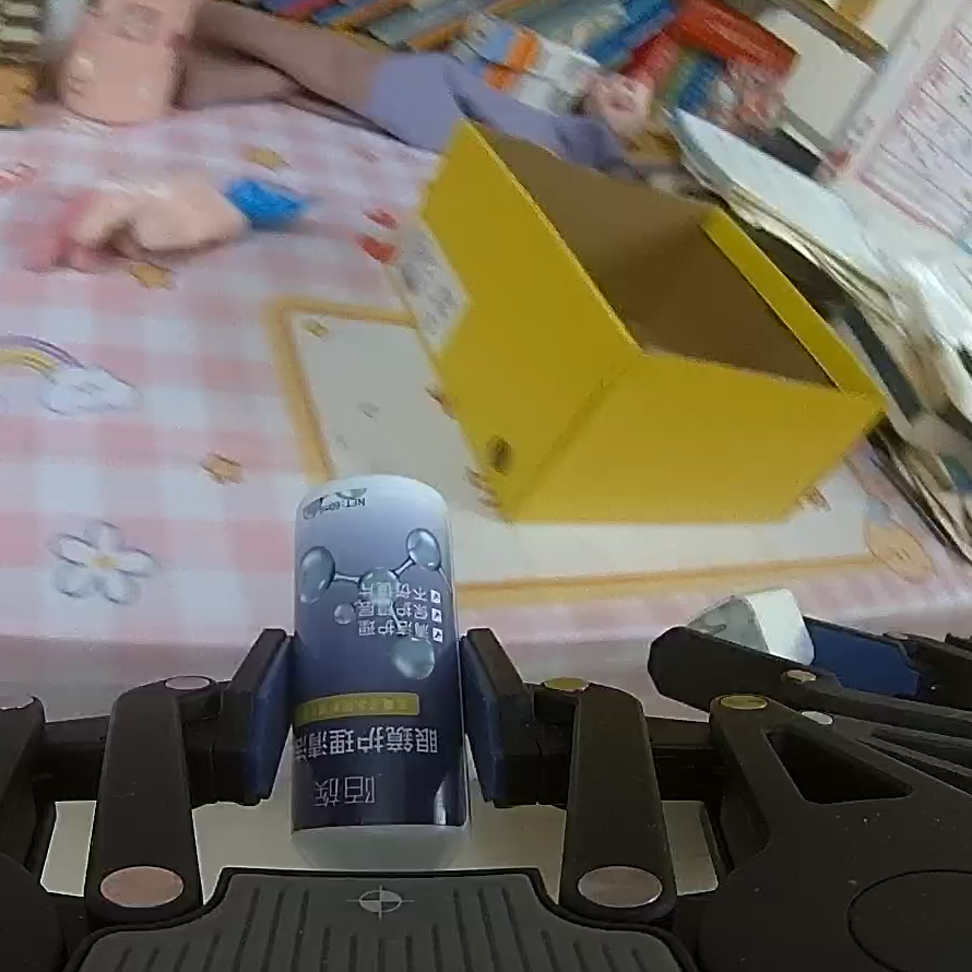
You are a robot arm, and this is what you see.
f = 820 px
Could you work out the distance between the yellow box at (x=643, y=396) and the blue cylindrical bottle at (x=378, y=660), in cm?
Straight line: 25.6 centimeters.
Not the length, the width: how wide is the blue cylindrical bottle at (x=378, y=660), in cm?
Something like 2.8 centimeters.
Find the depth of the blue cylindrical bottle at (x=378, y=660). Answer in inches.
Roughly 5.1 inches.
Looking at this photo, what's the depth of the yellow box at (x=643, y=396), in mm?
Its depth is about 350 millimeters.
